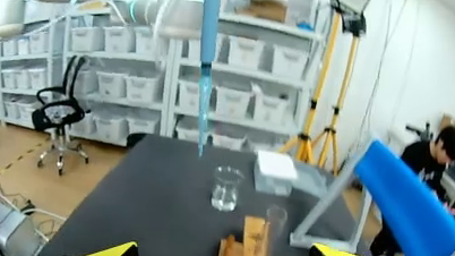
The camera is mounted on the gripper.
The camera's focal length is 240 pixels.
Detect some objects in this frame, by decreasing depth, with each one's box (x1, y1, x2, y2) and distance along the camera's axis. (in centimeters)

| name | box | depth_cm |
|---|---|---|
| white storage bin | [127, 111, 160, 134] | 206.6 |
| yellow tripod | [280, 12, 341, 164] | 194.1 |
| white storage bin | [254, 93, 289, 126] | 190.8 |
| white storage bin | [28, 68, 48, 91] | 189.6 |
| white storage bin | [97, 71, 127, 100] | 189.2 |
| white storage bin | [178, 79, 200, 110] | 188.8 |
| white storage bin | [215, 85, 252, 119] | 187.8 |
| white storage bin | [126, 76, 161, 104] | 186.2 |
| white storage bin | [188, 34, 225, 62] | 175.0 |
| white storage bin | [273, 45, 308, 79] | 172.6 |
| white storage bin | [229, 36, 264, 69] | 172.5 |
| white storage bin | [104, 26, 132, 53] | 171.9 |
| white storage bin | [29, 29, 49, 54] | 171.3 |
| white storage bin | [135, 27, 154, 56] | 170.4 |
| white storage bin | [70, 27, 102, 52] | 168.5 |
| black office chair | [32, 57, 89, 176] | 156.7 |
| glass beaker | [212, 167, 244, 212] | 55.1 |

